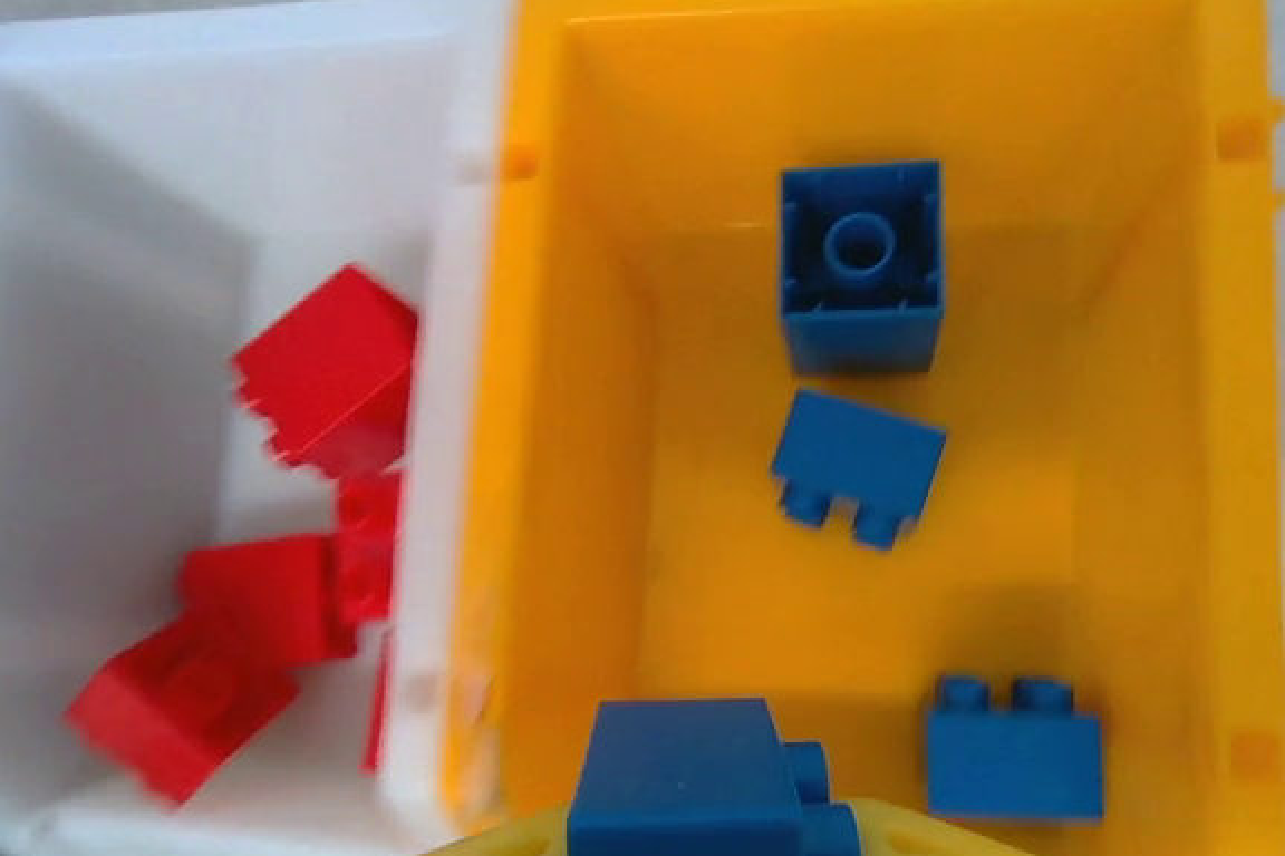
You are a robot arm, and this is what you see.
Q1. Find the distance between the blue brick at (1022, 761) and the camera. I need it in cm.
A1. Around 16.3 centimeters

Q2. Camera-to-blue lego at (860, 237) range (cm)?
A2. Around 17.5 centimeters

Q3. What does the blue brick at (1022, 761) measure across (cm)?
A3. Around 3.1 centimeters

